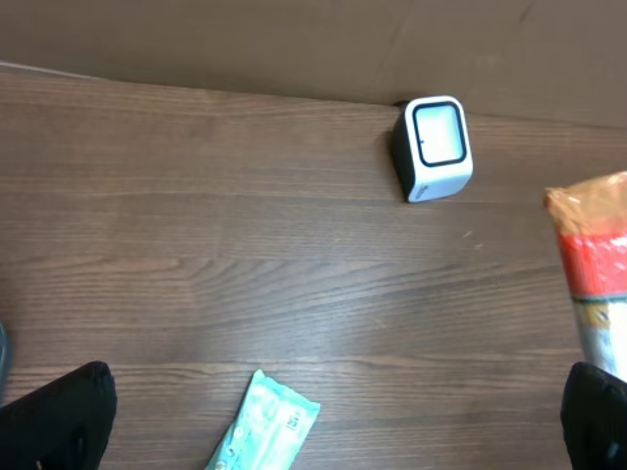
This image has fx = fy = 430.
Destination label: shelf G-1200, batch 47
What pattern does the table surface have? It has a brown wood-grain pattern.
Range to the scanner at (435, 146)? In inches, please. Roughly is fine. The depth of the scanner at (435, 146) is 22 in.
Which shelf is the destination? Shelf G-1200
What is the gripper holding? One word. Nothing
What's the depth to point (203, 203)? In inches, please. Roughly is fine. The distance between the lens and point (203, 203) is 22 in.
For point (468, 436) and point (461, 184), whose distance to the camera is larger? Measured from the camera, the farther of point (468, 436) and point (461, 184) is point (461, 184).
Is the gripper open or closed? Wide open
How far from point (491, 132) is the scanner at (435, 146)? In inches, please. Roughly is fine. The distance from the scanner at (435, 146) to point (491, 132) is 7 in.
